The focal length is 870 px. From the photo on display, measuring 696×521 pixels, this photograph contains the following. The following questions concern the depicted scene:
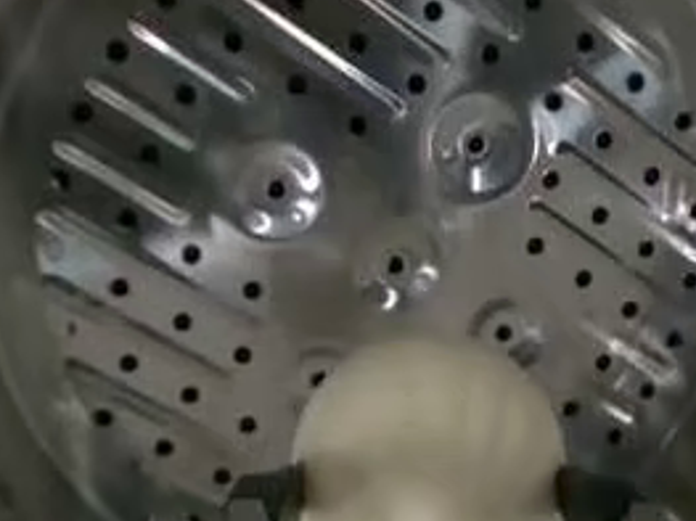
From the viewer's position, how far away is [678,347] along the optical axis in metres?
0.333

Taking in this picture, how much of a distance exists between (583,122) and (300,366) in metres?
0.133

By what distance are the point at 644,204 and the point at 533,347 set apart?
67 mm

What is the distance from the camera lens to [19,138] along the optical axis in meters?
0.276

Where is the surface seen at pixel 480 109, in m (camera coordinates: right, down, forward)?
(0.046, -0.051, 0.297)

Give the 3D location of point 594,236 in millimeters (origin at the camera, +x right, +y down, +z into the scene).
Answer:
(91, -9, 317)

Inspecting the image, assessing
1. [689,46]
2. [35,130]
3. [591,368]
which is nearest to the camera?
[35,130]

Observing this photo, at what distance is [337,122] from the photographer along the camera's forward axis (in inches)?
11.41

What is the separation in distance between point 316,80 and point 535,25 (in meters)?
0.078

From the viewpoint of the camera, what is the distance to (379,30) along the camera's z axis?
0.284m

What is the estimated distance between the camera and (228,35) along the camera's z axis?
10.91 inches

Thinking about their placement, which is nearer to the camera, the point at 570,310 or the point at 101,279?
the point at 101,279

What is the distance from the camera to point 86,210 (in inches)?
11.30

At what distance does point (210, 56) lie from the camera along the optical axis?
0.278 metres

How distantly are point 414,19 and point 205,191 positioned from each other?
8.9 centimetres

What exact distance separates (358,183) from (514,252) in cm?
6.3

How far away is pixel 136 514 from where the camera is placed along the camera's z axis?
0.310 metres

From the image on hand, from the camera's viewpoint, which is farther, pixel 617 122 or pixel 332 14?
pixel 617 122

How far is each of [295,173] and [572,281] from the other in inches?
4.39

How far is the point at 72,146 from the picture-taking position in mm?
282

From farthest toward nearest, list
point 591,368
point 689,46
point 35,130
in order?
point 591,368, point 689,46, point 35,130

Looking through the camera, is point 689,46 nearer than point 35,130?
No

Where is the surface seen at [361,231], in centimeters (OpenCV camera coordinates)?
(0.5, -1.0, 30.2)
